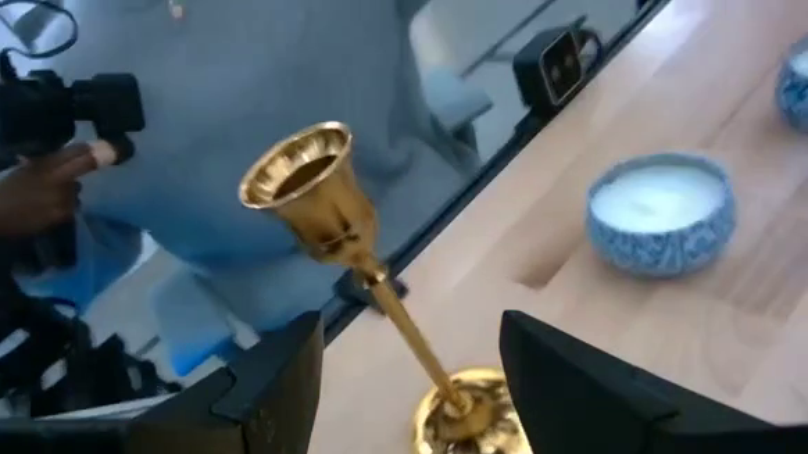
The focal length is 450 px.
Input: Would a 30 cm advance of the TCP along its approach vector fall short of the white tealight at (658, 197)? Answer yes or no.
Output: no
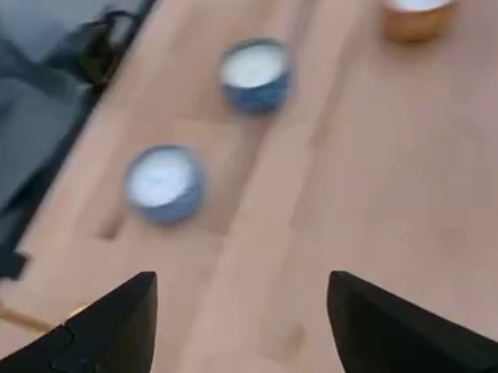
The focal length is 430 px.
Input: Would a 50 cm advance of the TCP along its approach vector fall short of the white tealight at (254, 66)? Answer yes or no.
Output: no
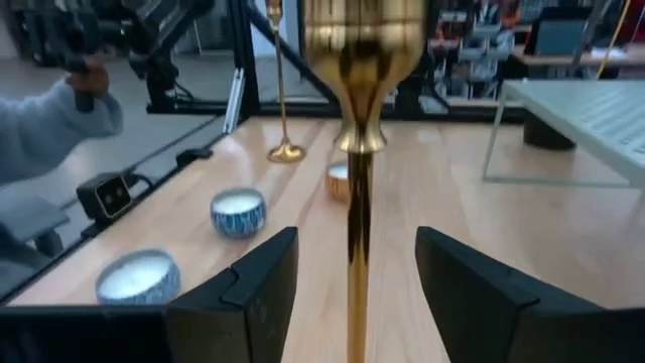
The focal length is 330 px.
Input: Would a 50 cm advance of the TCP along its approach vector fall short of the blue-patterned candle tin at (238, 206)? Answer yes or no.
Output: no
